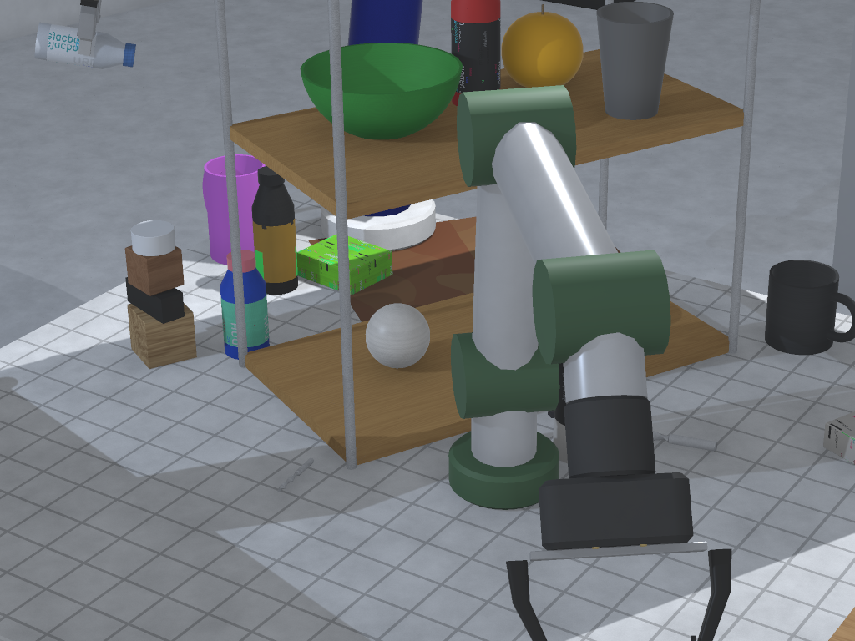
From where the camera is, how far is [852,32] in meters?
5.035

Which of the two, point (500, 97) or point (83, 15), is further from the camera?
point (83, 15)

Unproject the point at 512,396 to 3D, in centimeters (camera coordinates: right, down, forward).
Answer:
(7.6, 6.7, 164.1)

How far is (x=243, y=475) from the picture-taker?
5.723ft

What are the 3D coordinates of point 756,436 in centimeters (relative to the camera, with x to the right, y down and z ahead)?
(32.0, 11.4, 179.5)

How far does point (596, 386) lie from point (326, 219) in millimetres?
945

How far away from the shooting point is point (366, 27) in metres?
2.100

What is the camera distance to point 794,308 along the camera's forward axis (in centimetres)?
192.6

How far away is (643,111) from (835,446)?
1.232ft

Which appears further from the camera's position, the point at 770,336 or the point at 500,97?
the point at 770,336

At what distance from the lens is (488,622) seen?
5.012ft

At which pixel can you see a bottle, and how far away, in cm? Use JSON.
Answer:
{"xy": [251, 306], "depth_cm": 193.0}

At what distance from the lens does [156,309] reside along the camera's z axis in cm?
191.7

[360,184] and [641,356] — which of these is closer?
[641,356]

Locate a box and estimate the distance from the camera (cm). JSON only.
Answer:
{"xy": [361, 264], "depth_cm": 209.5}

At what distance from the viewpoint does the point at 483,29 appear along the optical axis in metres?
1.818

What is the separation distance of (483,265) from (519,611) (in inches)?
14.69

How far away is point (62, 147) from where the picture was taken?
433.6 cm

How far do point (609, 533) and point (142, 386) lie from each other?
2.444 ft
